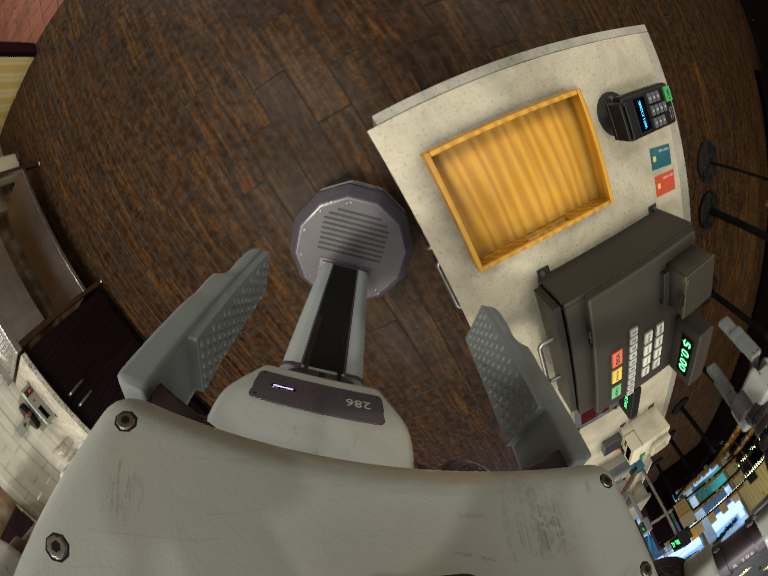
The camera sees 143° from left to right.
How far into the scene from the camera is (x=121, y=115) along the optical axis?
3.602 feet

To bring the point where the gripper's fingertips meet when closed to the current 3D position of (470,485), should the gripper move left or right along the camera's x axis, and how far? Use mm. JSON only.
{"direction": "right", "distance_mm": 19}

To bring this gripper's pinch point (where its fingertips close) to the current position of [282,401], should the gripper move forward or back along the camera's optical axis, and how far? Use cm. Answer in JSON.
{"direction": "forward", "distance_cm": 21.1}

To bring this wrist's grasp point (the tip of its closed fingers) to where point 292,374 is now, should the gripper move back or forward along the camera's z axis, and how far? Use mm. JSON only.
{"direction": "forward", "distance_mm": 284}

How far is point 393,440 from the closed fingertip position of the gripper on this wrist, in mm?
278

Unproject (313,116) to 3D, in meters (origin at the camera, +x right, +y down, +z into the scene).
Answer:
(-0.322, -0.784, 1.229)

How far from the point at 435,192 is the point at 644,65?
0.62 metres

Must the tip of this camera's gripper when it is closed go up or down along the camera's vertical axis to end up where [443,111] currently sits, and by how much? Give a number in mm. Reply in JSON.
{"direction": "up", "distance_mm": 313}

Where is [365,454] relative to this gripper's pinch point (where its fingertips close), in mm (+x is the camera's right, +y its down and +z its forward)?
(-17, 190, 177)

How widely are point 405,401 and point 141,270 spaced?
6.483 feet

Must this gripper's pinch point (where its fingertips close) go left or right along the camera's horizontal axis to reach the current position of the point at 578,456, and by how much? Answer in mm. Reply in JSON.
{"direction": "right", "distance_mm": 61}

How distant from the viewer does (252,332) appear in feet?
5.70

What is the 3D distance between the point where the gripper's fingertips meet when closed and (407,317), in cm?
157.4

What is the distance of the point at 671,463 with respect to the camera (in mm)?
3536

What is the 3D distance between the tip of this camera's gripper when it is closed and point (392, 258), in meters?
1.14

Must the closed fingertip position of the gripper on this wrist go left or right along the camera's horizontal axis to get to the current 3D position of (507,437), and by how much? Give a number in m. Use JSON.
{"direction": "right", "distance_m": 0.049}

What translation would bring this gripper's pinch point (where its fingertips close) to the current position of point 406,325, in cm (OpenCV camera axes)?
(13.2, 20.7, 158.4)

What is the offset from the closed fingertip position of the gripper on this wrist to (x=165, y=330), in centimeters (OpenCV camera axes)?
(-5.5, 0.6, -7.7)

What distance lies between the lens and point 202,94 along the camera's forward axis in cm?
112.6

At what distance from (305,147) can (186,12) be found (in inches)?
43.42
